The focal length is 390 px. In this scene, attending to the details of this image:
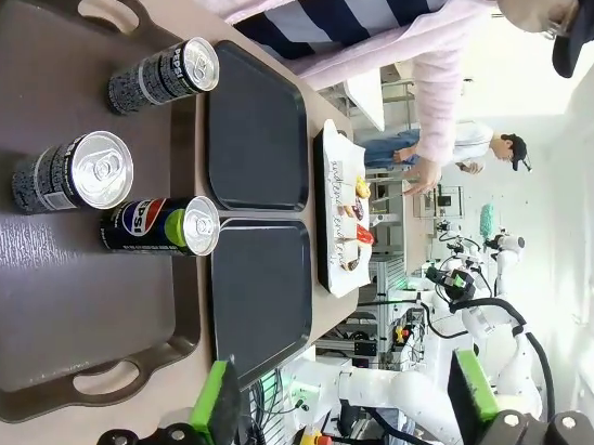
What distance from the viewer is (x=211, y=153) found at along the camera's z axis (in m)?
0.534

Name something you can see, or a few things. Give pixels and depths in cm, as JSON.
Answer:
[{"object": "cans", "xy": [162, 224], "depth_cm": 31.6}]

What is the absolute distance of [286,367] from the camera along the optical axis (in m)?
1.038

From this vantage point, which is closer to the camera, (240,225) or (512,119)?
(240,225)

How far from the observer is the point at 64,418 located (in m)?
0.294

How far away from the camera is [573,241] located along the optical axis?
3429 mm

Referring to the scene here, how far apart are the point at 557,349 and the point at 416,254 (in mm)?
2483

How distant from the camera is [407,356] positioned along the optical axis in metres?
2.607

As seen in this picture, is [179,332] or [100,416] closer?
[100,416]

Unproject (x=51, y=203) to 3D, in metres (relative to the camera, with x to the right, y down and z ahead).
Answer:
(-0.175, -0.017, 0.242)

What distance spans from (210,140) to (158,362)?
11.88 inches

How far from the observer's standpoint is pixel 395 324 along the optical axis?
8.433ft

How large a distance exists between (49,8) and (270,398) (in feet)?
3.112

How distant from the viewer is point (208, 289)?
0.523 metres

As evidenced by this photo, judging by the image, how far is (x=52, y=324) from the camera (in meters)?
0.299

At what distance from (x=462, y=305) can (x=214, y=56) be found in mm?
996

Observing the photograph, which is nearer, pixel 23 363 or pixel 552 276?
pixel 23 363

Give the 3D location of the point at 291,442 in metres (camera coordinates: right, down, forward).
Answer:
(-0.026, 0.642, 1.022)
